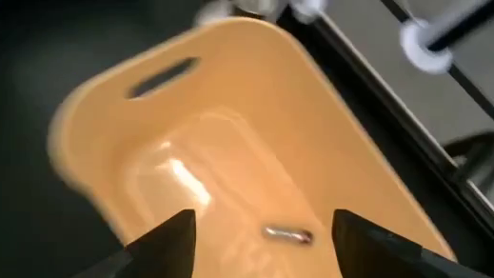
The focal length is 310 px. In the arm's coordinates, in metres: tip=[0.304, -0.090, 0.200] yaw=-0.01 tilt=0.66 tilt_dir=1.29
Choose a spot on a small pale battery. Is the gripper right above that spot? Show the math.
Small pale battery: pixel (287, 234)
Going straight down, the gripper lands at: (202, 246)
Offset right in the picture: about 0.092 m
Offset up in the picture: about 0.013 m
Picture right, in the arm's axes = (cos(yaw), sin(yaw)) = (cos(-0.01), sin(-0.01)) = (1.000, -0.010)
Picture up, in the arm's axes = (-sin(yaw), cos(yaw)) = (0.010, 1.000)
Move = offset right * picture right + offset up * picture up = 0.092 * (1.000, -0.010) + 0.013 * (0.010, 1.000) = (0.092, 0.012) m
Goal = tip + move = (0.304, -0.090) + (0.092, 0.012) = (0.396, -0.078) m
Distance to move = sqrt(0.092^2 + 0.012^2) = 0.093 m
Lined up (within 0.02 m)? 0.093 >= 0.02, so no
